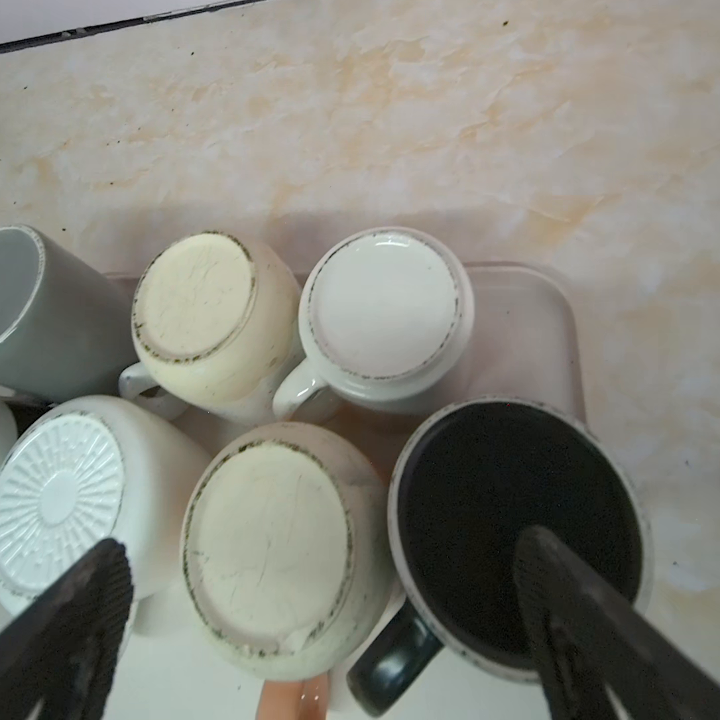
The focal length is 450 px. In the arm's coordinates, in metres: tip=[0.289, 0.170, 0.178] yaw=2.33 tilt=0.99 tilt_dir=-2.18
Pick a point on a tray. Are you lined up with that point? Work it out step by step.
Tray: at (174, 679)
Going straight down, the gripper lands at: (378, 556)
Offset right in the image ≈ -0.130 m
Offset up in the image ≈ -0.054 m
Image right, in the arm's axes = (cos(yaw), sin(yaw)) = (cos(2.33), sin(2.33)) = (-0.688, 0.725)
Image up, in the arm's axes = (-sin(yaw), cos(yaw)) = (-0.725, -0.688)
Move = offset right × image right + offset up × image up = -0.130 × (-0.688, 0.725) + (-0.054) × (-0.725, -0.688) = (0.129, -0.057) m
Goal = tip + move = (0.289, 0.170) + (0.129, -0.057) = (0.418, 0.113) m
Distance to move = √(0.129² + (-0.057)²) = 0.141 m
Lined up (within 0.02 m)? 0.141 ≥ 0.02, so no
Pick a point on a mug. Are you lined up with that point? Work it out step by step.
Mug: at (501, 467)
Going straight down, the gripper lands at: (378, 556)
Offset right in the image ≈ 0.045 m
Offset up in the image ≈ 0.025 m
Image right, in the arm's axes = (cos(yaw), sin(yaw)) = (cos(2.33), sin(2.33)) = (-0.688, 0.725)
Image up, in the arm's axes = (-sin(yaw), cos(yaw)) = (-0.725, -0.688)
Move = offset right × image right + offset up × image up = 0.045 × (-0.688, 0.725) + 0.025 × (-0.725, -0.688) = (-0.049, 0.015) m
Goal = tip + move = (0.289, 0.170) + (-0.049, 0.015) = (0.240, 0.185) m
Distance to move = √((-0.049)² + 0.015²) = 0.051 m
Lined up (within 0.02 m)? 0.051 ≥ 0.02, so no
